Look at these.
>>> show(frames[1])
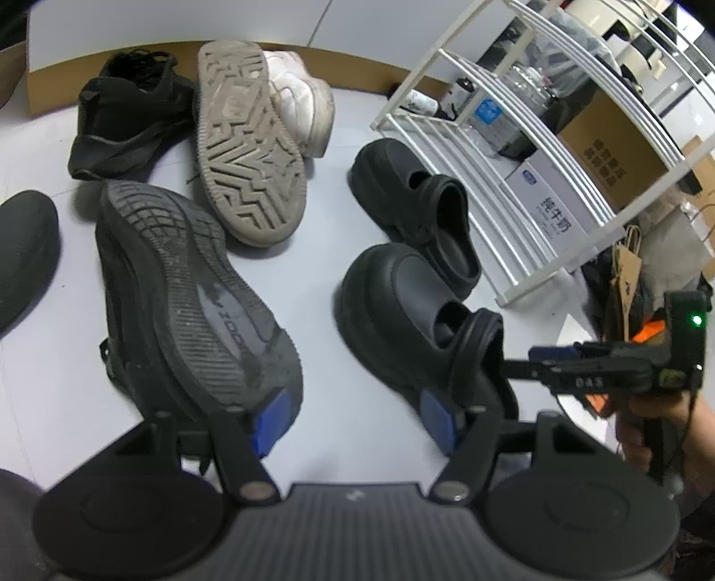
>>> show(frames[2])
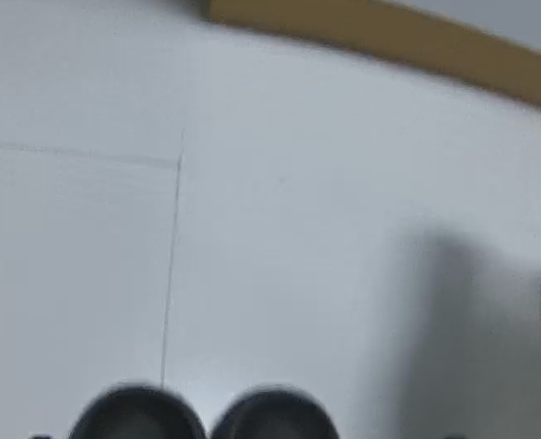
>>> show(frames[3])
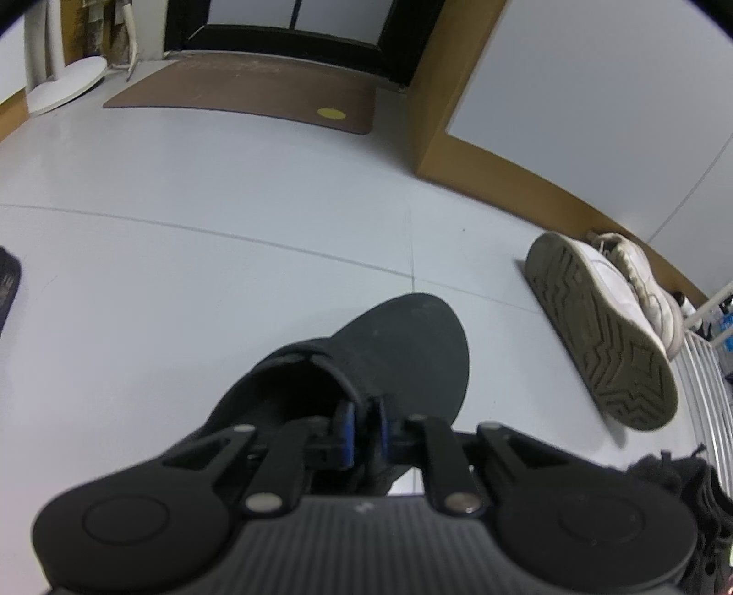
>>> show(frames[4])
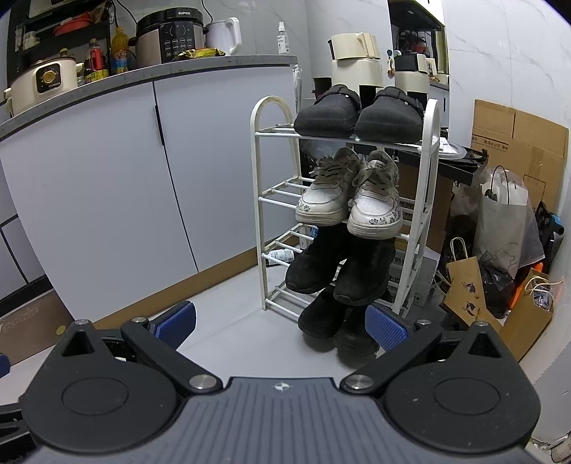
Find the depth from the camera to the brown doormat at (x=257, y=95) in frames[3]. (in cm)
54.2cm
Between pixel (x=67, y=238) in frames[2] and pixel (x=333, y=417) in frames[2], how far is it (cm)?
26.2cm
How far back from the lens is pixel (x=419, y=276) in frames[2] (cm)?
56.4cm
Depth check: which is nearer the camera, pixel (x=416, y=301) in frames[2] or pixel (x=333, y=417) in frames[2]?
pixel (x=333, y=417) in frames[2]
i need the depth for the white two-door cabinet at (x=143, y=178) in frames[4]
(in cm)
67.6cm
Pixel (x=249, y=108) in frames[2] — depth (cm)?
62.9cm
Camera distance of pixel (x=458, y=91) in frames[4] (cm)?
84.7cm
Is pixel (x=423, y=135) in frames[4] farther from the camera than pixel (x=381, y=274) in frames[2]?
nope
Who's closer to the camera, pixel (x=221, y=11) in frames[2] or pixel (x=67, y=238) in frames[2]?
pixel (x=67, y=238) in frames[2]
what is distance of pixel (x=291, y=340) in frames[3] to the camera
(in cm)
28.6cm
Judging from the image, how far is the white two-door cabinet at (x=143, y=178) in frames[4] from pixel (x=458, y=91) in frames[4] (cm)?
129.1cm
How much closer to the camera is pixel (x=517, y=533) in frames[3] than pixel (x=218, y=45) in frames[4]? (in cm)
82.1cm
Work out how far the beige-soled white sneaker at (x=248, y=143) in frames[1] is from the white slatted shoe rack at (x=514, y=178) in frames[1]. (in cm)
64.7cm
